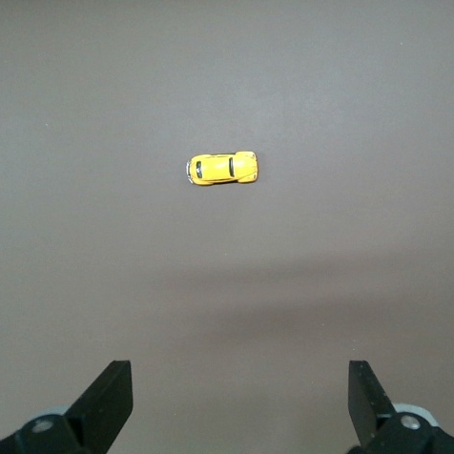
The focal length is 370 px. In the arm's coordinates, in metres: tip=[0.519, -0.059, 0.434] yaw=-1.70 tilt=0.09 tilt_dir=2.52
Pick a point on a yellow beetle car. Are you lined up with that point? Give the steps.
Yellow beetle car: at (214, 168)
Going straight down, the gripper lands at: (269, 223)
Gap right in the image ≈ -0.079 m
Gap up in the image ≈ 0.089 m
Image right, in the arm's axes = (cos(yaw), sin(yaw)) = (cos(-1.70), sin(-1.70)) = (-0.129, -0.992)
Image up, in the arm's axes = (-sin(yaw), cos(yaw)) = (0.992, -0.129)
Move = gap right * image right + gap up * image up = -0.079 * (-0.129, -0.992) + 0.089 * (0.992, -0.129) = (0.098, 0.067) m
New position = tip + move = (0.519, -0.059) + (0.098, 0.067) = (0.617, 0.008) m
Length of the move = sqrt(0.098^2 + 0.067^2) = 0.119 m
Lined up (within 0.02 m)? 0.119 >= 0.02, so no
